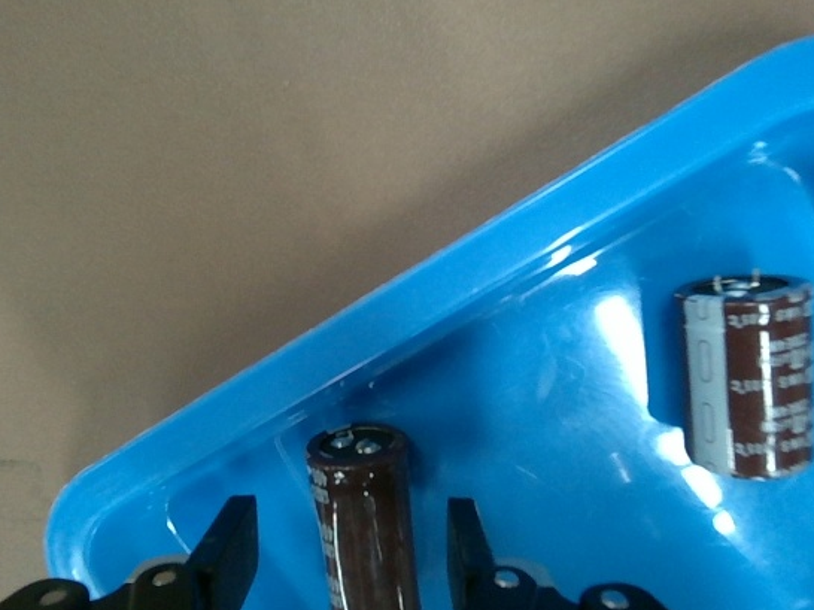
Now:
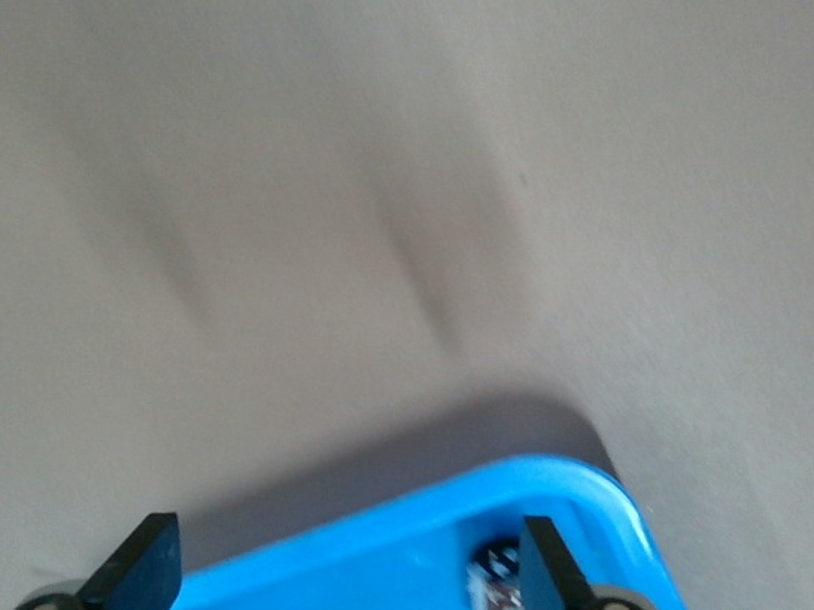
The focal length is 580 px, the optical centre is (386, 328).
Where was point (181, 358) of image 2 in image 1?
[192, 48]
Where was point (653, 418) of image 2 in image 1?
out of view
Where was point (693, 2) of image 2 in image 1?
out of view
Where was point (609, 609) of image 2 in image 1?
on the gripper
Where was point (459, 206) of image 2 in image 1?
out of view
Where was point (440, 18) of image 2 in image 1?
out of view
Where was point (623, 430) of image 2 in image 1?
out of view
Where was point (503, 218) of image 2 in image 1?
out of view
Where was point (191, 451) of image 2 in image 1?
[213, 208]
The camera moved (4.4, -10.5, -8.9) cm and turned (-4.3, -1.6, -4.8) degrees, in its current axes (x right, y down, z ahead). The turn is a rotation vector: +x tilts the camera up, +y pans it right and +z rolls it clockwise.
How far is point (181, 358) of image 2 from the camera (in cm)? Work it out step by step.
Same point in image 1: (192, 48)
Lens distortion: small
Corrected for the turn = (192, 48) rotated by (4.3, 1.6, 4.8) degrees = (229, -20)
Parallax in y = -20 − 358 = -378 px
Pixels from centre = -20 − 328 = -348 px
Depth = (focal length × move down − pixels from centre × move ahead) / parallax = (580 × (-10.5) − (-348) × (-8.9)) / (-378) = (-6090 − 3097.2) / (-378) = -9187.2 / (-378) = 24.3 cm
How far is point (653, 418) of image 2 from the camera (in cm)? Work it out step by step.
Same point in image 1: out of view, so can't triangulate
Estimated depth ≈ 21.8 cm
